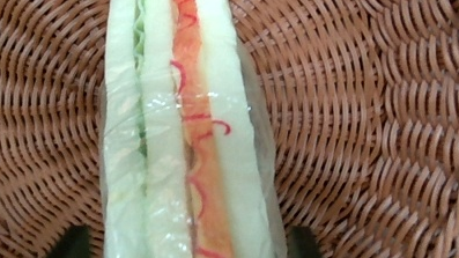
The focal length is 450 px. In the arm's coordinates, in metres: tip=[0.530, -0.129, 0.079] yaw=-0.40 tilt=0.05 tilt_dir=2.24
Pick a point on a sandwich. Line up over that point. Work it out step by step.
Sandwich: at (190, 197)
Going straight down, the gripper lands at: (193, 242)
Gap right in the image: about 0.003 m
Gap up in the image: about 0.028 m
Image right, in the arm's axes = (cos(yaw), sin(yaw)) = (cos(-0.40), sin(-0.40)) = (0.921, -0.389)
Image up, in the arm's axes = (-sin(yaw), cos(yaw)) = (0.389, 0.921)
Move = gap right * image right + gap up * image up = 0.003 * (0.921, -0.389) + 0.028 * (0.389, 0.921) = (0.014, 0.025) m
New position = tip + move = (0.530, -0.129) + (0.014, 0.025) = (0.544, -0.104) m
Length of the move = sqrt(0.014^2 + 0.025^2) = 0.029 m
Already lined up (within 0.02 m)? 0.029 >= 0.02, so no
